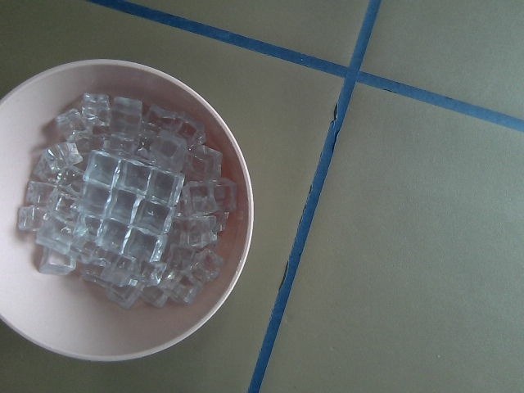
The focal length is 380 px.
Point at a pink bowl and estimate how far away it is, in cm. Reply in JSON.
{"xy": [64, 314], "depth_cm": 29.0}
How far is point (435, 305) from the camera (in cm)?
34.2
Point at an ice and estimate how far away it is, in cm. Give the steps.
Location: (53, 262)
Edges: (41, 259), (74, 268)
Span in pixels = sqrt((74 - 41)**2 + (268 - 259)**2) = 34 px
True span ~ 2.6 cm
Depth = focal length * true span / span in pixels = 380 * 2.6 / 34 = 29.1 cm
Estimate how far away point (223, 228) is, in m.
0.302
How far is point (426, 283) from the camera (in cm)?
34.2
